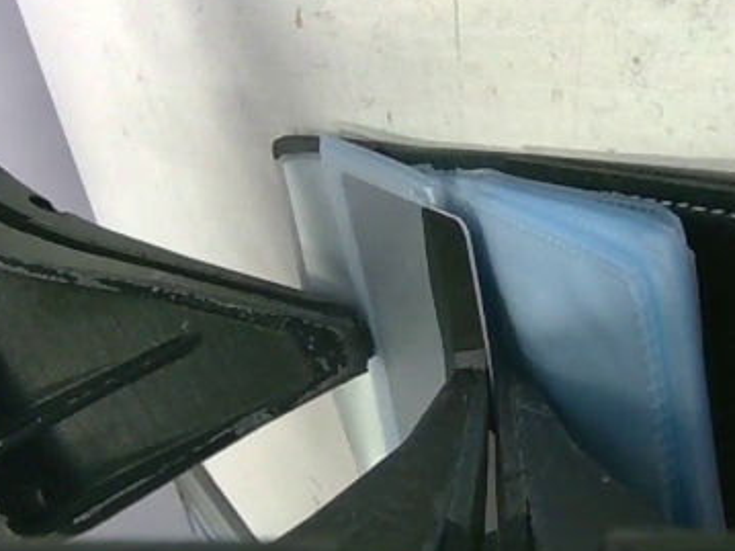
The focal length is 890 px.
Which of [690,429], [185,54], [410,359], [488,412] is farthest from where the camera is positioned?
[185,54]

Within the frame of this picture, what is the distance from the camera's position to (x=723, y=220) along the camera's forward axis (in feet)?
0.30

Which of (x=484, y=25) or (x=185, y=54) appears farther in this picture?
(x=185, y=54)

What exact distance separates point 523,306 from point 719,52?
51mm

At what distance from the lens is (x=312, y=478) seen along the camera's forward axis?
34.0cm

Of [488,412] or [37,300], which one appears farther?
[37,300]

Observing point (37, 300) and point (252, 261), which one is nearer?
point (37, 300)

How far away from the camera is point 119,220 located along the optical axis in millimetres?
542

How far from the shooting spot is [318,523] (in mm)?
87

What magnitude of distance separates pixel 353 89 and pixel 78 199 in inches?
21.64

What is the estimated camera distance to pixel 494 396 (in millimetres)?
133

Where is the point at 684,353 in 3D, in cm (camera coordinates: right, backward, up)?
(3.6, -9.7, -0.9)

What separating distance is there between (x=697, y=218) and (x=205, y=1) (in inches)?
7.23

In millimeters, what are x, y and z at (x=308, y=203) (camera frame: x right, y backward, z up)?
(-12, -209, 16)

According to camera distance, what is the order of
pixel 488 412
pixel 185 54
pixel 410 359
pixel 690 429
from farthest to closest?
1. pixel 185 54
2. pixel 410 359
3. pixel 488 412
4. pixel 690 429

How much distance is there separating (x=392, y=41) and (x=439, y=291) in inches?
1.75

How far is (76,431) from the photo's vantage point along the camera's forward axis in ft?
0.66

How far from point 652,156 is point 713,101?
1.3 cm

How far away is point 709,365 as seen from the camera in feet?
0.33

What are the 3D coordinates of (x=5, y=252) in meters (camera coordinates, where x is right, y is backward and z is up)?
(-0.070, -0.187, 0.004)

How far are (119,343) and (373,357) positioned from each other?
2.11 inches

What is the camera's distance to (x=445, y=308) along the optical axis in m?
0.16

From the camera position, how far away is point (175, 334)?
0.649 ft
